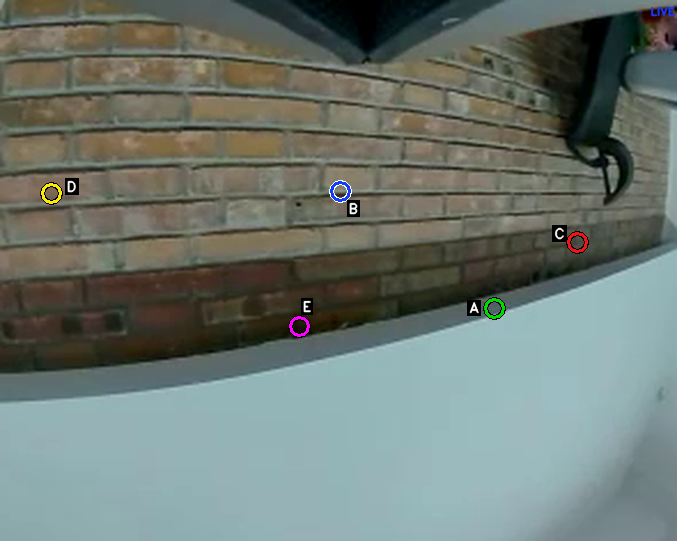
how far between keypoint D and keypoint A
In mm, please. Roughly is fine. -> 900 millimetres
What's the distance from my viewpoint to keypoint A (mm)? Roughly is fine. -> 770 millimetres
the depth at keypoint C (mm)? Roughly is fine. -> 1069 millimetres
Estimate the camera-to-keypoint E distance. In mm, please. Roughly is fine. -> 707 millimetres
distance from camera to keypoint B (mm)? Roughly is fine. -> 667 millimetres
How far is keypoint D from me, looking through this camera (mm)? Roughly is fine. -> 469 millimetres
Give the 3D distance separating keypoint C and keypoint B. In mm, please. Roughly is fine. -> 928 millimetres
